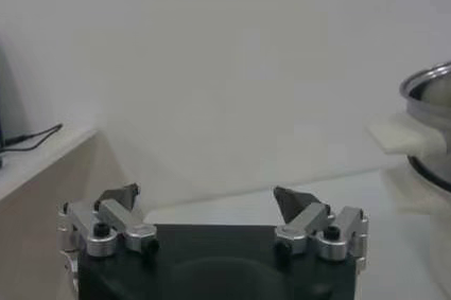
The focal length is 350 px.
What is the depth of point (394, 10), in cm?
60.6
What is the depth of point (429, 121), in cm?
29.9
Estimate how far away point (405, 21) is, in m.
0.606
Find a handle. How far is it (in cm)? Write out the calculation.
Location: (402, 137)
Opposite edges: (368, 130), (444, 138)
Apparent size = √((444 − 368)² + (138 − 130)²) = 76 px
True size ≈ 6.8 cm
Distance = focal length × true size / apparent size = 350 × 6.8 / 76 = 31.3 cm
